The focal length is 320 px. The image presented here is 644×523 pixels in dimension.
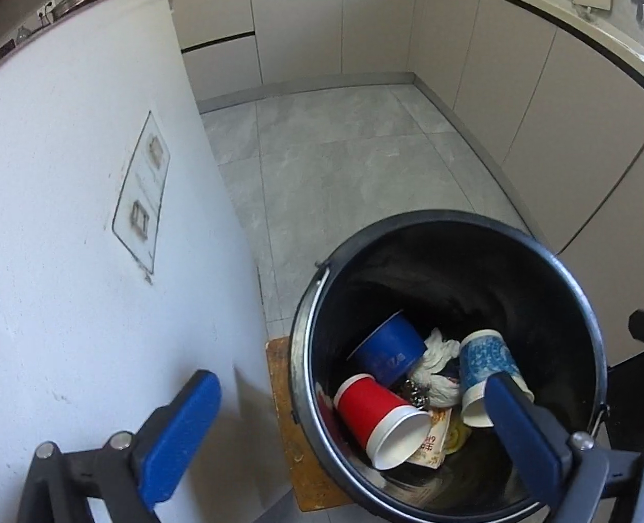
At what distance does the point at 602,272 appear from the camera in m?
0.679

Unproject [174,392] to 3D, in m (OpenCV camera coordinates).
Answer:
(-0.140, 0.119, 0.253)

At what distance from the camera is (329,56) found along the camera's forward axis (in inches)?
57.63

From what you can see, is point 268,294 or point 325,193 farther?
point 325,193

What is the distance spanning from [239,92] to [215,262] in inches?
56.69

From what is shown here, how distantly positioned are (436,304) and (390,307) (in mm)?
52

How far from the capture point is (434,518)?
0.137 m

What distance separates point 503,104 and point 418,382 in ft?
3.778

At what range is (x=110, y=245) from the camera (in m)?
0.205

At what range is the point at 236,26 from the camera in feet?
3.920

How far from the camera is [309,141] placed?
1374mm

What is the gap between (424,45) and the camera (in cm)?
134.0

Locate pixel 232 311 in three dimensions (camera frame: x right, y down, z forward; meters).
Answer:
(-0.166, 0.090, 0.562)

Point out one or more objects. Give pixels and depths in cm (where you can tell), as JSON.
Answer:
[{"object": "white island wall", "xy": [64, 221]}, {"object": "patterned blue paper cup", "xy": [487, 365]}, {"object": "dark blue cup", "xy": [387, 347], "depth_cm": 31.6}, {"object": "red paper cup", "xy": [382, 414], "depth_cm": 25.3}, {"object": "black trash bucket", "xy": [585, 309], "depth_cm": 19.9}]

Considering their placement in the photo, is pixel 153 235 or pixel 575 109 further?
pixel 575 109

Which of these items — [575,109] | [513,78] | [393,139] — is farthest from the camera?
[393,139]

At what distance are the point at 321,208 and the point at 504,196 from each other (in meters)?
0.777

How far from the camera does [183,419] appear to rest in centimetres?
8.1
